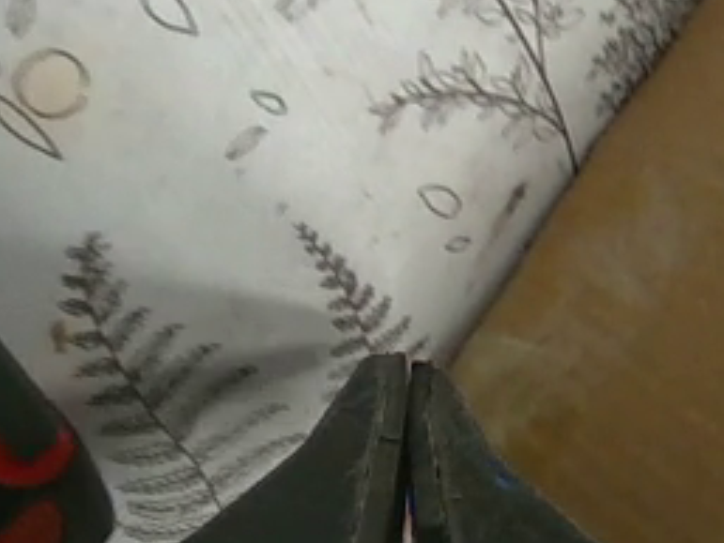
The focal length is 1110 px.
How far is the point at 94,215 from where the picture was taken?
0.402ft

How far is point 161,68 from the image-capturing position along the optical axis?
118 mm

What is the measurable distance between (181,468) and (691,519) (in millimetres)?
67

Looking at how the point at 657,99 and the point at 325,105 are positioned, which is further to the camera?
the point at 657,99

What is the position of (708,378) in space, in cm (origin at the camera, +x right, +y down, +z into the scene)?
(4.5, 1.4, 14.1)

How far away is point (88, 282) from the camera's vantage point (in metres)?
0.127

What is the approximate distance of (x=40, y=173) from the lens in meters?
0.116

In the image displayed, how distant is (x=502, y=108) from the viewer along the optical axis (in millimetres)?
150

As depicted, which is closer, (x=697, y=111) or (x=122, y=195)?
(x=122, y=195)

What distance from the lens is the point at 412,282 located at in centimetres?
15.8

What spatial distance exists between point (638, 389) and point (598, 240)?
0.076 ft

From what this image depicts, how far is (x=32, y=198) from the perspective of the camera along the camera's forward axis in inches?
4.62

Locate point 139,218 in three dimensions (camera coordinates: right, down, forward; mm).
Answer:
(-25, -6, 126)

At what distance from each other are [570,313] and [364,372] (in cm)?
3.8

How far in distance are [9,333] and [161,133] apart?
28 mm

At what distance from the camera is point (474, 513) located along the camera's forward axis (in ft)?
0.295

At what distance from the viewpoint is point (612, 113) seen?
164 millimetres

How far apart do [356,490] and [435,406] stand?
1.03 inches

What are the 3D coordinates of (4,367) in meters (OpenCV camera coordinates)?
(-0.034, 0.009, 0.108)

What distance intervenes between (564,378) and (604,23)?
0.050 meters

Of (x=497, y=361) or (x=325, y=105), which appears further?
(x=497, y=361)
